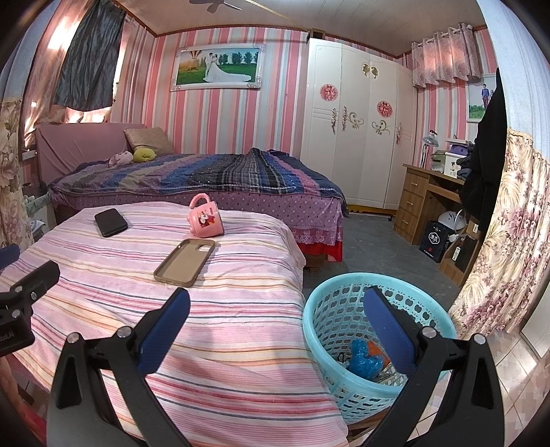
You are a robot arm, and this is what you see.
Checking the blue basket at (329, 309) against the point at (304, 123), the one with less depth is the blue basket at (329, 309).
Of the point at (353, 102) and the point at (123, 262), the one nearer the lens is the point at (123, 262).
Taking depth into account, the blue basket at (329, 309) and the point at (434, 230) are 1.73 m apart.
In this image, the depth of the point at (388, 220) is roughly 2.34 m.
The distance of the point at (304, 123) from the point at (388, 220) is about 1.53 m.
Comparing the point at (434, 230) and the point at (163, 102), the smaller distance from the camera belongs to the point at (434, 230).
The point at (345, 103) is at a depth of 2.05 m.
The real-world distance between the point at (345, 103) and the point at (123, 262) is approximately 2.53 m.
